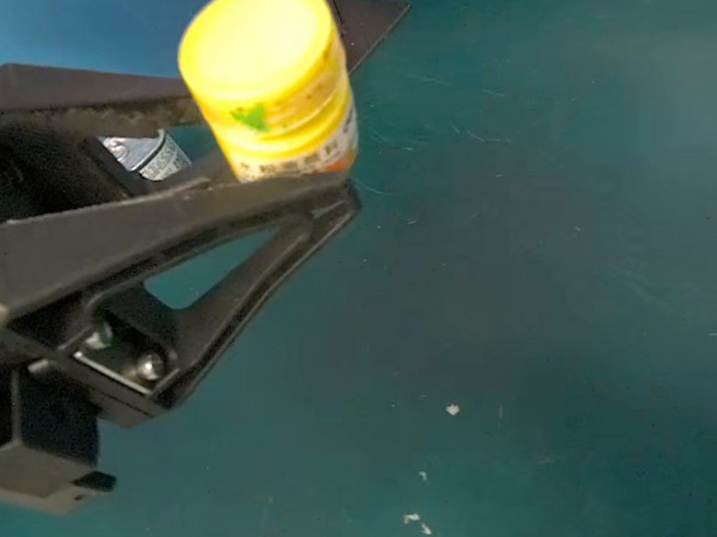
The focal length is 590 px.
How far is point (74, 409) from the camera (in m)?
0.139
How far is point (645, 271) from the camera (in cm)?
36.3
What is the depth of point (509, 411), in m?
0.339
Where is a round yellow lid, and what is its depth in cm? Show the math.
Position in the image: (255, 43)
Opposite edges: (179, 60), (333, 22)
Apparent size = √((333 - 179)² + (60 - 22)²) = 159 px
True size ≈ 3.4 cm
Distance = focal length × true size / apparent size = 590 × 3.4 / 159 = 12.6 cm
